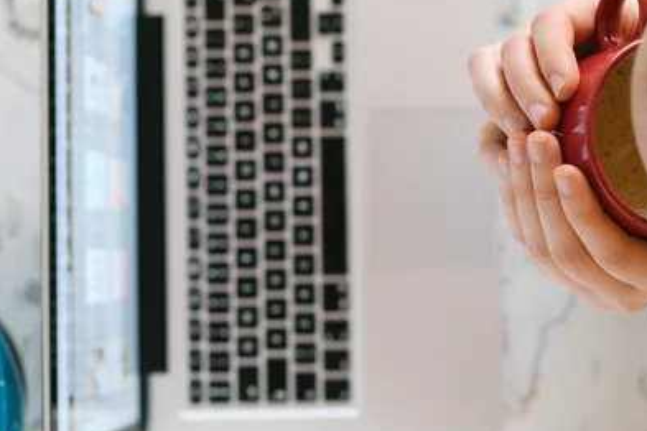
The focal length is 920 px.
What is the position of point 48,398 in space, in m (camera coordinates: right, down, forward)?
(-0.20, 0.13, 0.67)

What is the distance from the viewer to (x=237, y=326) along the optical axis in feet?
2.80

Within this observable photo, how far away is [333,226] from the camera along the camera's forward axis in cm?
85

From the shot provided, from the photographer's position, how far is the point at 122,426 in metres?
0.81

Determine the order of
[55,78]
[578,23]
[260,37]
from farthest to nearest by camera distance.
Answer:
1. [260,37]
2. [55,78]
3. [578,23]

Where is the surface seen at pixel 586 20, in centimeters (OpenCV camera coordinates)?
(16, -12, 56)

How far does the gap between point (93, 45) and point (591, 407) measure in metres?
0.58

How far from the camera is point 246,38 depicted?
2.73 ft

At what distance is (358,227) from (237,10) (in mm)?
228

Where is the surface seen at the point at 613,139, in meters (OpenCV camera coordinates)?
(0.16, -0.04, 0.51)

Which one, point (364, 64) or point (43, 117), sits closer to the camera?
point (43, 117)

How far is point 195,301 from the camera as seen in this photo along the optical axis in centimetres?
85

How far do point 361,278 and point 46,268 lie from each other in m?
0.30

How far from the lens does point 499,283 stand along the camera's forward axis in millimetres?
863

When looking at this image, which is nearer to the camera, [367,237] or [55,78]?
[55,78]

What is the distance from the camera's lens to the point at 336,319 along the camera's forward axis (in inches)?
33.7

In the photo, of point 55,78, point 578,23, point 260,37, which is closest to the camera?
point 578,23

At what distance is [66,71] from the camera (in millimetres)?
700

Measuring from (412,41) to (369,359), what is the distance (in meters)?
0.29

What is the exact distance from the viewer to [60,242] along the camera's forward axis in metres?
0.69

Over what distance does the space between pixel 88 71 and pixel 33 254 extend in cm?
25

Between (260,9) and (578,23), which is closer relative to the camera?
(578,23)

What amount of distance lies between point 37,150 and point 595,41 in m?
0.57
